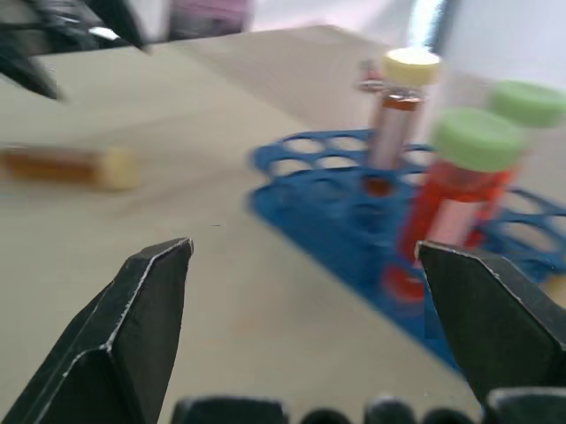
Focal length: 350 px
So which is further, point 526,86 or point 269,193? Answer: point 269,193
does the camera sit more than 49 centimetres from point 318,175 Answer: nope
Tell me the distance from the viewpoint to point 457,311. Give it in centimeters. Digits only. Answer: 8.2
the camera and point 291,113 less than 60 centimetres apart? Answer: yep
